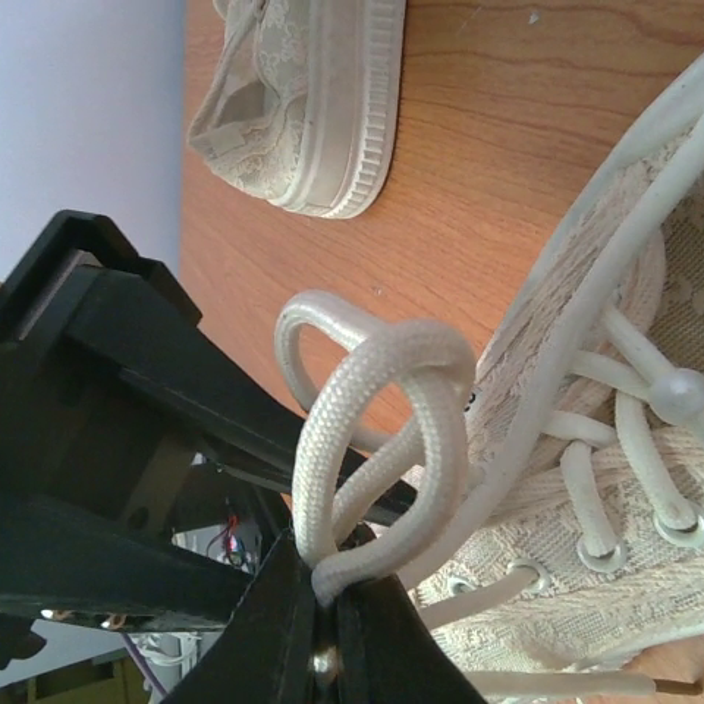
Q: Suppose a pointer is wrongly resting on the white bead near [681, 395] instead of the shoe near [294, 125]. To fix it, should it slide right or left in the picture?
a. left b. right
A: a. left
Q: A robot ignoring depth compares the image sizes of the shoe near [294, 125] and the white bead near [681, 395]. Would it underestimate or overestimate the true size of the white bead near [681, 395] relative to the shoe near [294, 125]?
a. overestimate b. underestimate
A: a. overestimate
Q: With one ping from a sonar on the camera, would it pick up the echo off the white bead near [681, 395] after the one off the shoe near [294, 125]?
a. yes b. no
A: b. no
Q: Would sliding the shoe near [294, 125] rightward in the image start closing the horizontal gap to the white bead near [681, 395]?
a. no b. yes
A: b. yes
